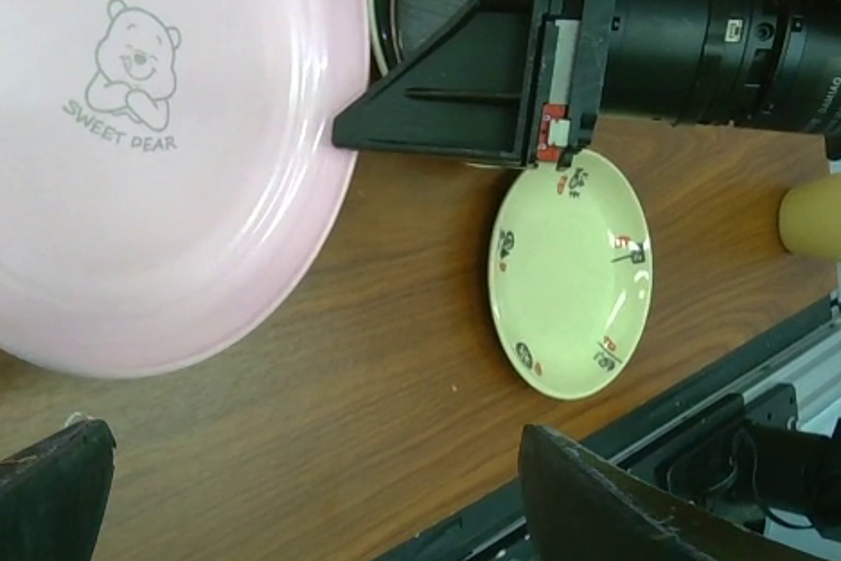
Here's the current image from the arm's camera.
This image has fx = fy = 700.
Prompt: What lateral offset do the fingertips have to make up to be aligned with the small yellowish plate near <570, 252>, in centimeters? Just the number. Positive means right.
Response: 14.7

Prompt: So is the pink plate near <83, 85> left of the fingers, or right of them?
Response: left

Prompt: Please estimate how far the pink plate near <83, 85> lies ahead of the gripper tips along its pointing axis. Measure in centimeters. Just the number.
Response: 12.4

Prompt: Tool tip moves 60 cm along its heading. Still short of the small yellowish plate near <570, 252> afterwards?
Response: no

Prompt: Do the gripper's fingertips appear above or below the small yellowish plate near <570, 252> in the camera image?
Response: below

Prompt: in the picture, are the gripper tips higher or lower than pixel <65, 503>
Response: higher

